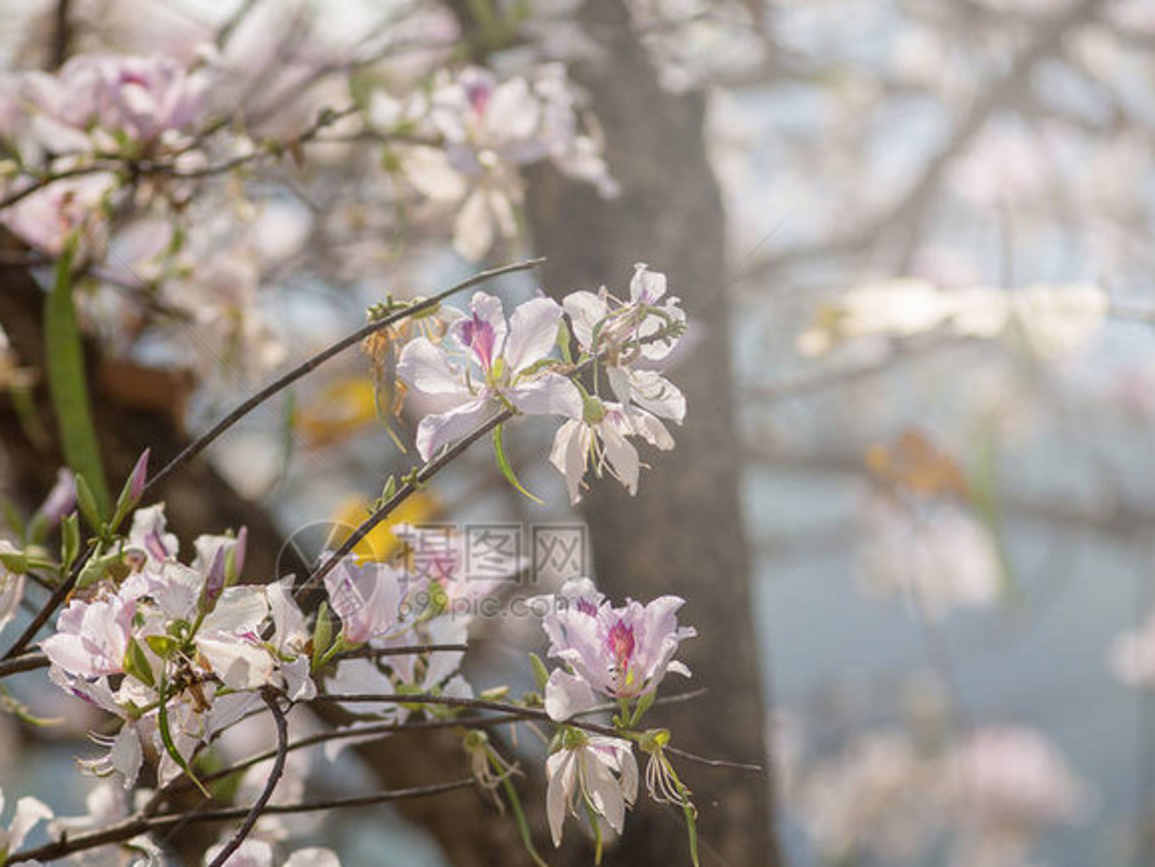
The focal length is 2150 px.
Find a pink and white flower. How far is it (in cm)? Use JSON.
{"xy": [487, 371], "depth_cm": 105.9}
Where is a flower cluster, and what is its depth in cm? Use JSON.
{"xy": [557, 375], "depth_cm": 105.3}
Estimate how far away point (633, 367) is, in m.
1.072
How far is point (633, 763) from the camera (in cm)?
106.1
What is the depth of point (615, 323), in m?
1.063
